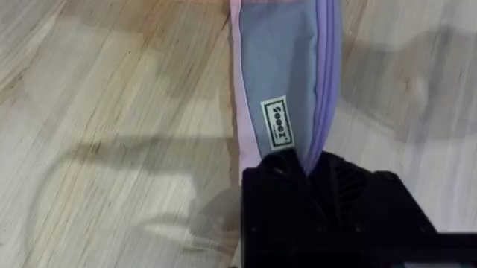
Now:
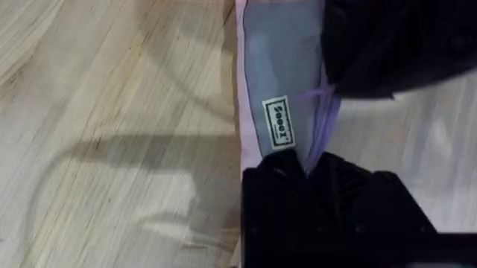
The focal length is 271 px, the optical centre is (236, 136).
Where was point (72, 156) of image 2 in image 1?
[72, 160]
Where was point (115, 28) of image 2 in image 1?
[114, 32]
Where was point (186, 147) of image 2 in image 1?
[186, 150]
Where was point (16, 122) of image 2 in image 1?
[16, 126]
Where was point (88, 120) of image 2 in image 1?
[88, 123]
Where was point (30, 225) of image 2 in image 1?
[30, 229]
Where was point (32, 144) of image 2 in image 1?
[32, 148]
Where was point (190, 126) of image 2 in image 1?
[190, 129]
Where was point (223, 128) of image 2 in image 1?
[222, 130]
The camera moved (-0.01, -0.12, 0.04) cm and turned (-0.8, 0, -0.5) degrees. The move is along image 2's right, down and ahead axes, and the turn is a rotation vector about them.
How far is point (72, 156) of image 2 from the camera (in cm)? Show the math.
Same point in image 1: (72, 160)
Lens distortion: small
Corrected for the turn = (72, 160) rotated by (0.8, 0, 0.5) degrees = (72, 155)
Parallax in y = 155 - 156 = -1 px, too small to triangulate
Depth by eye ≈ 22.9 cm
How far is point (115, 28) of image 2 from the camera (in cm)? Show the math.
Same point in image 1: (114, 32)
Lens distortion: small
Corrected for the turn = (114, 32) rotated by (0.8, 0, 0.5) degrees = (114, 27)
Parallax in x = 114 - 115 = -1 px, too small to triangulate
Depth by eye ≈ 24.9 cm
